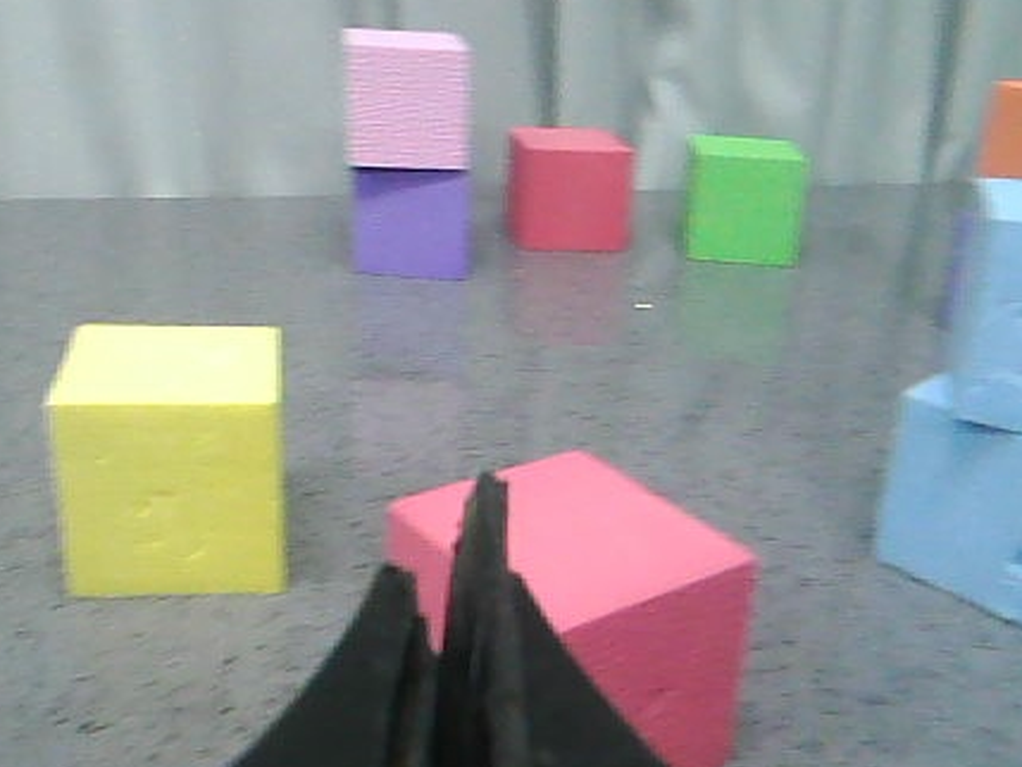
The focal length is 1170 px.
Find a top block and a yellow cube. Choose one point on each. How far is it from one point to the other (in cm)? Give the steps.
Top block: pixel (406, 77), depth ≈ 57.6 cm
Yellow cube: pixel (163, 410), depth ≈ 31.4 cm
Difference in the image plane ≈ 16.8 cm
Depth difference = 57.6 − 31.4 = 26.2 cm
Total distance = √(difference in the image plane² + depth difference²) = √(16.8² + 26.2²) = 31.1 cm
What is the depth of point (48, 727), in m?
0.285
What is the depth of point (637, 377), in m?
0.510
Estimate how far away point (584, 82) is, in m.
0.793
